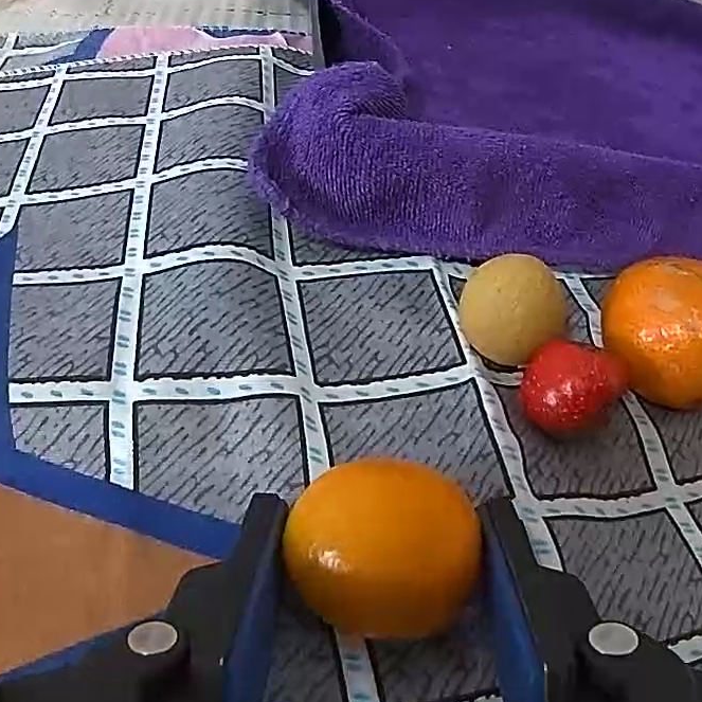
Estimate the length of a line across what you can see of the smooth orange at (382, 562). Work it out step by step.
Real size ≈ 3.1 cm
Edges: (382, 457), (382, 640)
Size in the image = 640 - 457 = 183 px
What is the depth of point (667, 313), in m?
0.144
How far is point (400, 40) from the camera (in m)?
0.262
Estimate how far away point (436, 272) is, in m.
0.173
